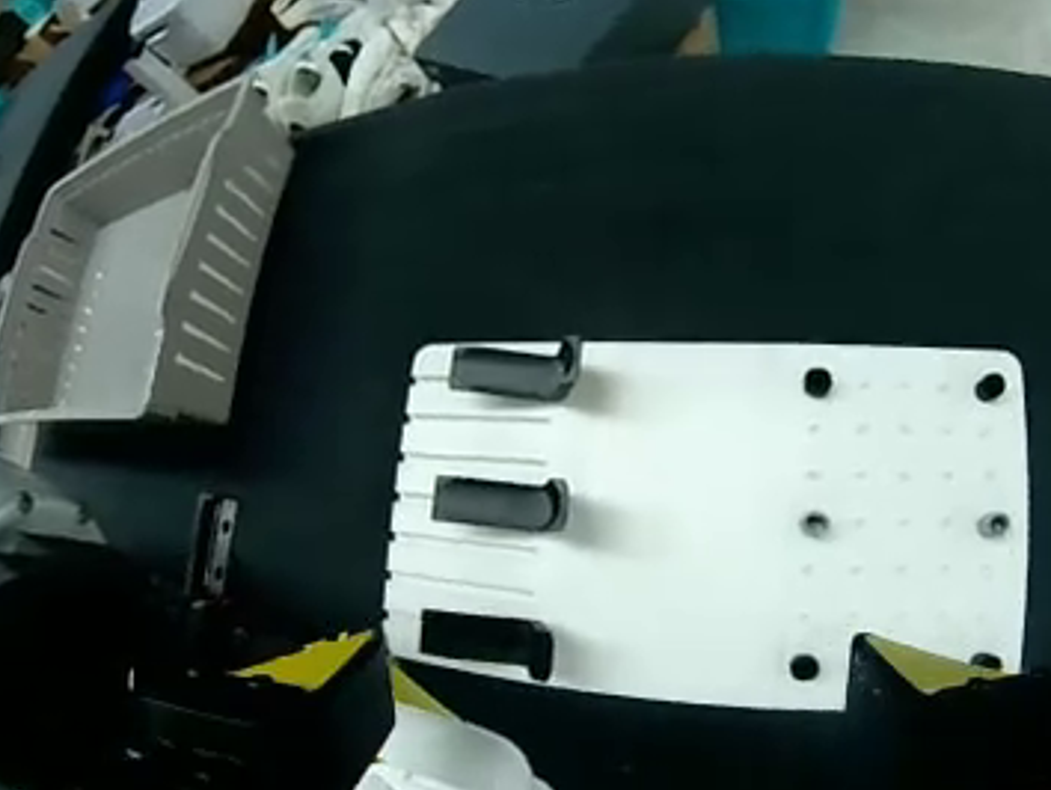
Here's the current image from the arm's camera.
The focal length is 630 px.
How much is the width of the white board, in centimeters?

16.1 centimetres

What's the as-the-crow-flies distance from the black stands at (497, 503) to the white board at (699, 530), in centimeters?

8.7 centimetres

